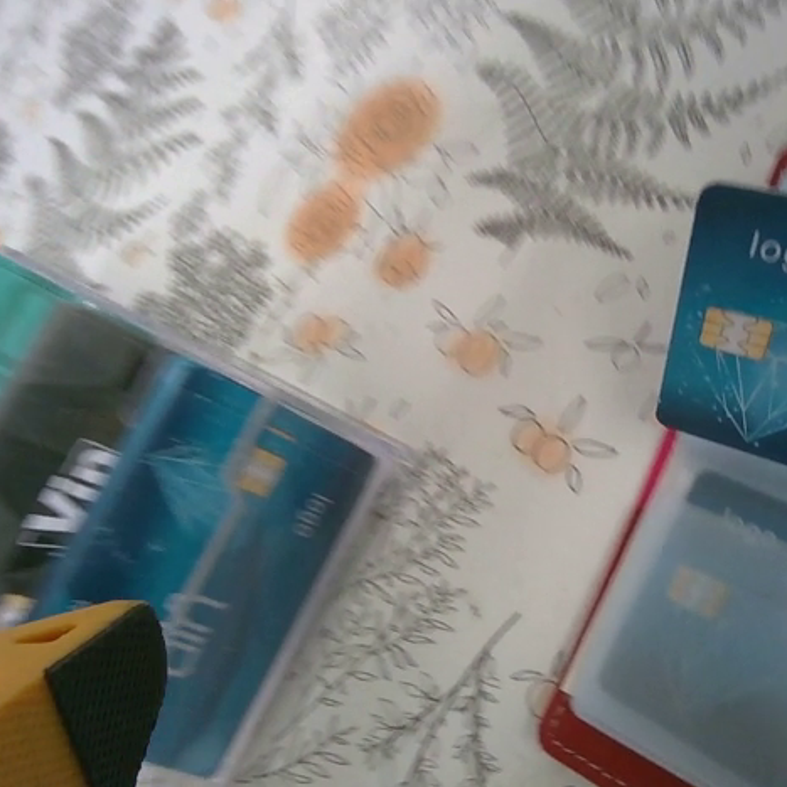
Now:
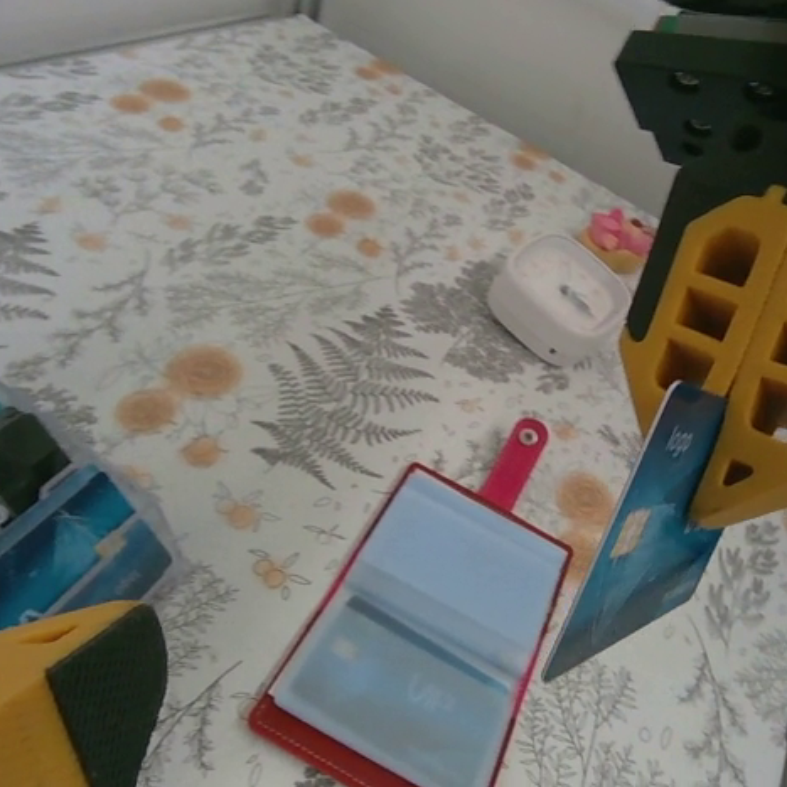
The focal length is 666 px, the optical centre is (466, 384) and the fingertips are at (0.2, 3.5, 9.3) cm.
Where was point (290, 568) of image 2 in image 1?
[575, 430]
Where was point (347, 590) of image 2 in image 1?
[687, 464]
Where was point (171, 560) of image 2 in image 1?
[373, 459]
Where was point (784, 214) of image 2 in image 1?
out of view
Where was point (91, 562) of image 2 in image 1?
[236, 504]
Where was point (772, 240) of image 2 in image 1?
out of view
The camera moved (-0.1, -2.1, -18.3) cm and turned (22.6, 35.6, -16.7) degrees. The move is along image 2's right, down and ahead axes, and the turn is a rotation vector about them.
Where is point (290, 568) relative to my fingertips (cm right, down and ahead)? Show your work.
In image 1: (575, 430)
Lens distortion: small
Without the rotation = (575, 430) rotated by (-22.6, -35.6, 16.7) degrees = (51, 712)
Shift in x = 51 - 290 = -239 px
Pixels from centre = 51 - 466 = -415 px
Depth = (focal length * move right - pixels from centre * move ahead) / shift = (666 * (-0.1) - (-415) * (-18.3)) / (-239) = (-66.6 - 7594.5) / (-239) = -7661.1 / (-239) = 32.1 cm
Right of the camera = (x - centre x) * depth / focal length = (290 - 466) * 32.1 / 666 = -8.5 cm
Down from the camera = (y - centre y) * depth / focal length = (568 - 384) * 32.1 / 666 = 8.9 cm
Offset = (right, down, depth) - fingertips = (-8.5, 8.9, 32.1) - (0.2, 3.5, 9.3) = (-8.7, 5.4, 22.8) cm
Would closing now pinch that exact spot? no
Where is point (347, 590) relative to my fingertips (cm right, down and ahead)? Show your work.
In image 1: (687, 464)
Lens distortion: small
Without the rotation = (687, 464) rotated by (-22.6, -35.6, 16.7) degrees = (176, 773)
Shift in y = 773 - 590 = 183 px
Pixels from centre = 773 - 384 = 389 px
Depth = (focal length * move down - pixels from centre * move ahead) / shift = (666 * (-2.1) - 389 * (-18.3)) / 183 = (-1398.6 - (-7118.7)) / 183 = 5720.1 / 183 = 31.3 cm
Right of the camera = (x - centre x) * depth / focal length = (347 - 466) * 31.3 / 666 = -5.6 cm
Down from the camera = (y - centre y) * depth / focal length = (590 - 384) * 31.3 / 666 = 9.7 cm
Offset = (right, down, depth) - fingertips = (-5.6, 9.7, 31.3) - (0.2, 3.5, 9.3) = (-5.8, 6.2, 22.0) cm
Would closing now pinch that exact spot? no
